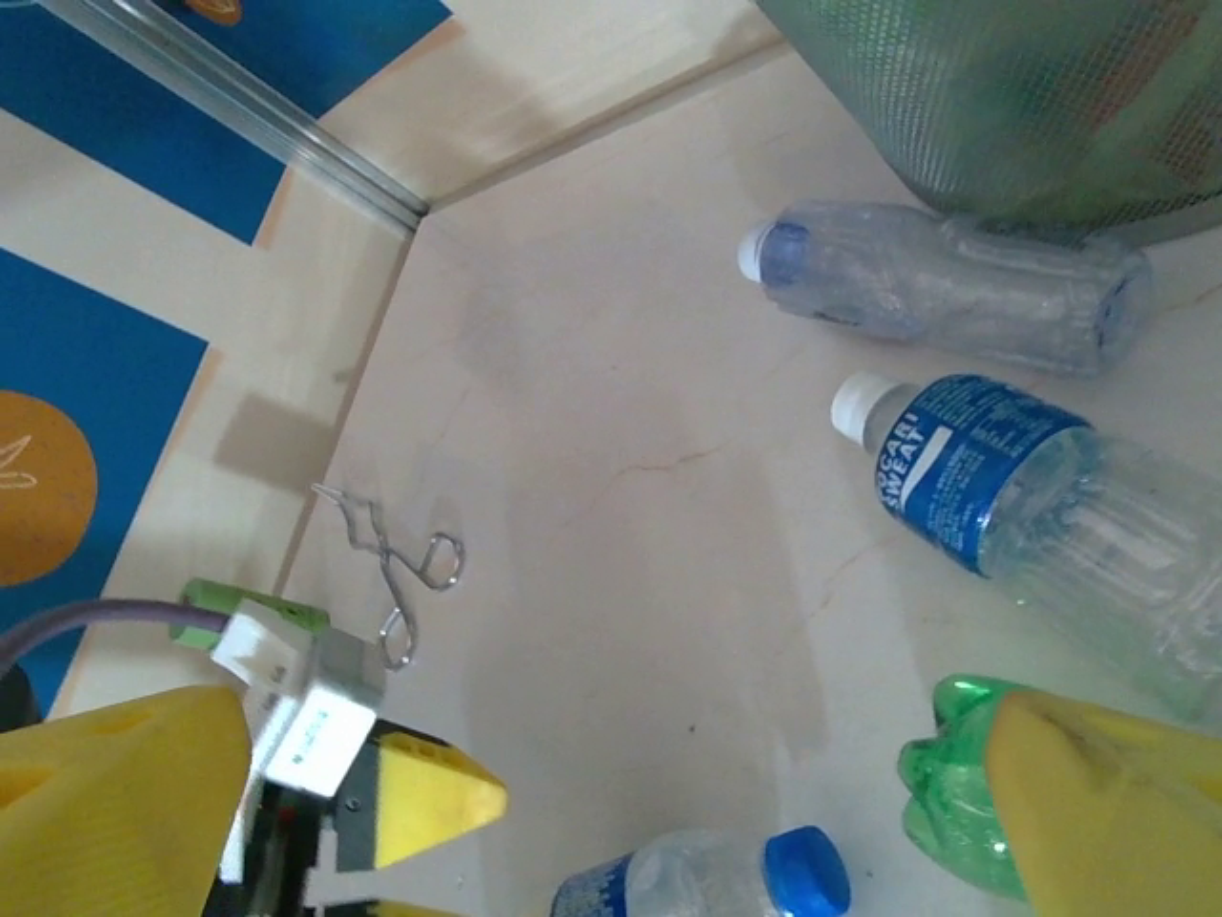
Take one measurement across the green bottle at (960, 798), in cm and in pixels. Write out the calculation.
Real span ~ 5.8 cm
Edge pixels: (959, 675), (961, 877)
Apparent span = sqrt((961 - 959)**2 + (877 - 675)**2) = 202 px
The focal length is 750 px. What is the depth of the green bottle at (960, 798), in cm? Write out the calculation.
Distance from the camera = focal length * real span / apparent span = 750 * 5.8 / 202 = 21.5 cm
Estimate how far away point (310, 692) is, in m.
0.229
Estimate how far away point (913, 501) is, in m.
0.261
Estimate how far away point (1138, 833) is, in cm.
6.9
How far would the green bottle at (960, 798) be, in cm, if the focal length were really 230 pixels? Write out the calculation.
Distance from the camera = focal length * real span / apparent span = 230 * 5.8 / 202 = 6.6 cm
